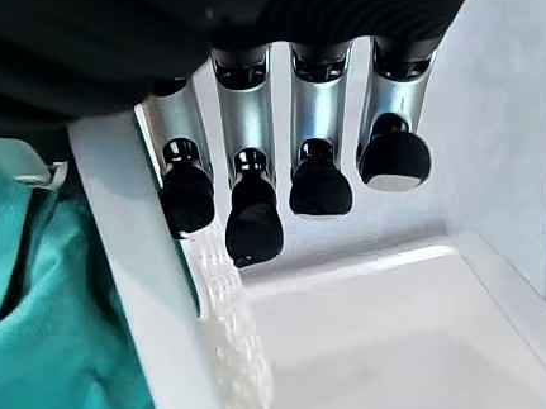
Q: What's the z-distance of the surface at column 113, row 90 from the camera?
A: 7 cm.
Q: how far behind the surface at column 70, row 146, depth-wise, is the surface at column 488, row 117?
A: 29 cm.
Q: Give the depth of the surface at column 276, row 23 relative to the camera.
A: 7 cm.
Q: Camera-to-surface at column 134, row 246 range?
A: 8 cm.
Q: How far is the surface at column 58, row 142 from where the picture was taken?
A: 8 cm.
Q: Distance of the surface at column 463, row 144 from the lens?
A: 38 cm.
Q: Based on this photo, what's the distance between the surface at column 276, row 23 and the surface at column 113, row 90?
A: 3 cm.
